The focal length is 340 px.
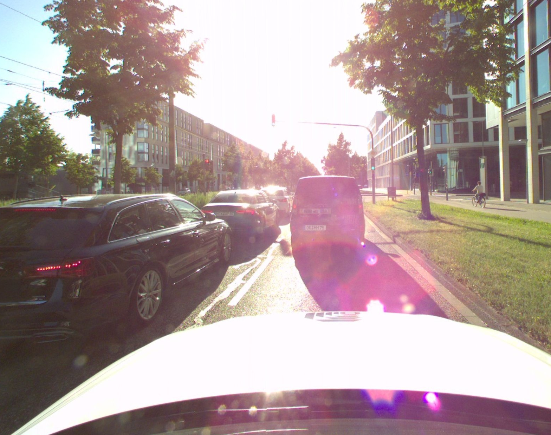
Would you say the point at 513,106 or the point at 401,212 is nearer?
the point at 401,212

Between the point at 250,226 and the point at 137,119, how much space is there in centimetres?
1008

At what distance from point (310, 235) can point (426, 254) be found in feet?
8.32

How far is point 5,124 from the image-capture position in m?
36.5

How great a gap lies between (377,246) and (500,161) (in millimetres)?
24715

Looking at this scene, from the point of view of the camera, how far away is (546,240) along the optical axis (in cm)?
723

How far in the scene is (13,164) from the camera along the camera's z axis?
3699 centimetres

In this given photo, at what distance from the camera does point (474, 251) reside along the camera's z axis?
641cm

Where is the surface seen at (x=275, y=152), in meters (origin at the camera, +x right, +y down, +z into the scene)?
(0.60, -13.39, 70.37)

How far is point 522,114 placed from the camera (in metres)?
23.2

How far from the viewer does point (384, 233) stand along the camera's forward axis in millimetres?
10490

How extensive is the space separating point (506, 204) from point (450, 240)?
18147 millimetres

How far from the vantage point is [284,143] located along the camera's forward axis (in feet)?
227

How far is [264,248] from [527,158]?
22903 millimetres

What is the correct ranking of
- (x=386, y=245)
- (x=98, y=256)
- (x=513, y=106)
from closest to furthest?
(x=98, y=256)
(x=386, y=245)
(x=513, y=106)

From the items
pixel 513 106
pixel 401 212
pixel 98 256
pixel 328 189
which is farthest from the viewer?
pixel 513 106

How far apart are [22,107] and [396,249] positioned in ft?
140

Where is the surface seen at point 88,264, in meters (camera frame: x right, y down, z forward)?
(-1.66, 0.40, 3.50)

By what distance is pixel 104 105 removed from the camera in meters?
12.5

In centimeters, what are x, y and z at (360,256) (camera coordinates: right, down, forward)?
(188, 82, 724)

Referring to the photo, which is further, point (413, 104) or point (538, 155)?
point (538, 155)

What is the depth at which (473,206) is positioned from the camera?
21.4 meters

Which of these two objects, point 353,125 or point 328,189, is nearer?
point 328,189
